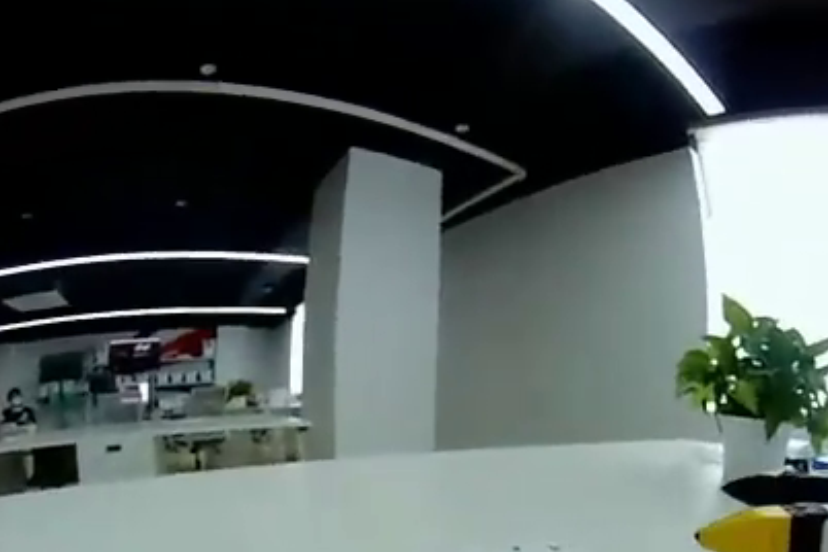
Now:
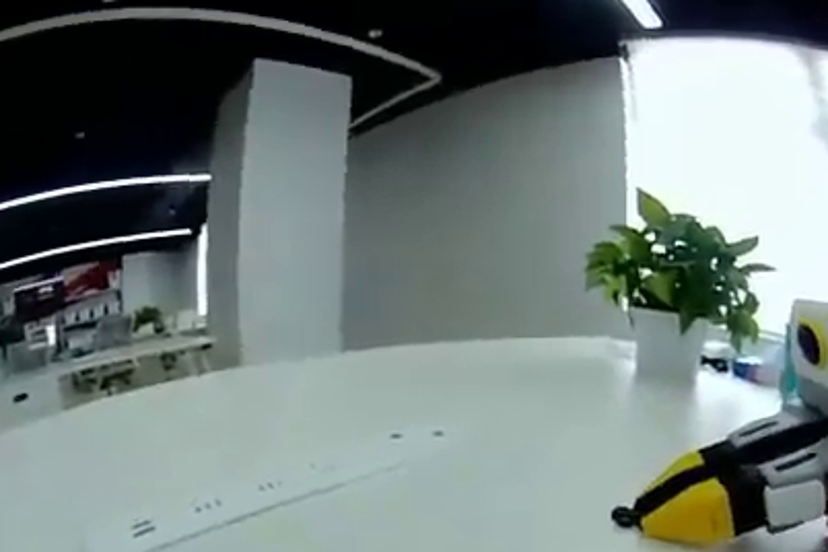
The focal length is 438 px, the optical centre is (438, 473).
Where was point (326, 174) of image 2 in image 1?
[420, 268]
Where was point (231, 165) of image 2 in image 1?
[328, 252]
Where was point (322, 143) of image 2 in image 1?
[415, 237]
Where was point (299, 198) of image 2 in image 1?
[395, 291]
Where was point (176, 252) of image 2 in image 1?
[269, 329]
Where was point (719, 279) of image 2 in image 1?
[800, 381]
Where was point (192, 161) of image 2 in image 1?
[290, 243]
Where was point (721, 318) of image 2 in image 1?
[803, 420]
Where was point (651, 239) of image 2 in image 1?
[736, 345]
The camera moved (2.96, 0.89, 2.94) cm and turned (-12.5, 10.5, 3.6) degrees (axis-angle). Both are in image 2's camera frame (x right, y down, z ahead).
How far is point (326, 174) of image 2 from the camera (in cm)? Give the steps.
Same point in image 1: (420, 268)
Lens distortion: too large to triangulate
Depth by eye: about 212.6 cm
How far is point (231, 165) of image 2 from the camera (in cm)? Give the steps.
Same point in image 1: (328, 252)
Lens distortion: too large to triangulate
Depth by eye: about 184.7 cm
